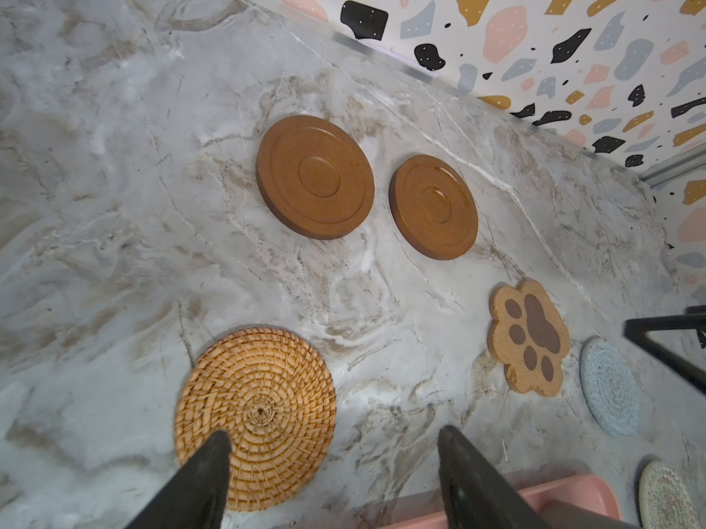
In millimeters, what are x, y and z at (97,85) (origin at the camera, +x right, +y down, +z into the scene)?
(-185, -121, 206)

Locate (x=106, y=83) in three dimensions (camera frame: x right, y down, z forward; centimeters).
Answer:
(-18.1, -12.4, 21.0)

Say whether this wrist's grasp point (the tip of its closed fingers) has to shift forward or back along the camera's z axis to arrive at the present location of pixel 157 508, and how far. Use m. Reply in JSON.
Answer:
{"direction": "back", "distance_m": 0.033}

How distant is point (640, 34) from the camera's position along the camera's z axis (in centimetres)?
40.5

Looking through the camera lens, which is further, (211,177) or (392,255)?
(392,255)

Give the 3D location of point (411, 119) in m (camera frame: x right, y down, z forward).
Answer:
(0.067, -0.156, 0.355)

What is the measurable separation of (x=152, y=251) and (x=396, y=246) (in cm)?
20.2

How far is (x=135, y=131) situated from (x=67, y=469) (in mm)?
205

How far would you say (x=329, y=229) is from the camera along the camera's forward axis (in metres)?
0.249

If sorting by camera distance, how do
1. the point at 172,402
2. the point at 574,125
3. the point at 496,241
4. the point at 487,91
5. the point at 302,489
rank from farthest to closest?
the point at 574,125, the point at 487,91, the point at 496,241, the point at 302,489, the point at 172,402

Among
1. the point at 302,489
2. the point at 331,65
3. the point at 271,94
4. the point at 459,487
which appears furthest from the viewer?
the point at 331,65

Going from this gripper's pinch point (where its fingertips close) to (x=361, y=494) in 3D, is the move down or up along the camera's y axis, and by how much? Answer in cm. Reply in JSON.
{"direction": "down", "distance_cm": 10.3}

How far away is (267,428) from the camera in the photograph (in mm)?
191

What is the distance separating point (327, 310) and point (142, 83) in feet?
0.714

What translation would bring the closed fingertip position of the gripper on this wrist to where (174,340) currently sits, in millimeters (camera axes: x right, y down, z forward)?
(-111, -7, 92)

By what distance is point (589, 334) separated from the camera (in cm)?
39.5

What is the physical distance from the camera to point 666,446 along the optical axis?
0.406 m

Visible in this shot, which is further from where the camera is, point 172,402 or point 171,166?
point 171,166

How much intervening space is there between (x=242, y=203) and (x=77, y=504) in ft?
0.640

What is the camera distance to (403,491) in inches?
8.91

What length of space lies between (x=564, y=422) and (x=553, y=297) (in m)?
0.132

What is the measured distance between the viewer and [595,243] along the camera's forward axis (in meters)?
0.465

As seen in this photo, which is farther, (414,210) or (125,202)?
(414,210)

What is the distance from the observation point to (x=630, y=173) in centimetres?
65.7

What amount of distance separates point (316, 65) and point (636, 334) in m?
0.371

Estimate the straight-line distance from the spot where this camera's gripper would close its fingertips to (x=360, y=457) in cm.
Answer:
15.0

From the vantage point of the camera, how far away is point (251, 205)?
0.235 m
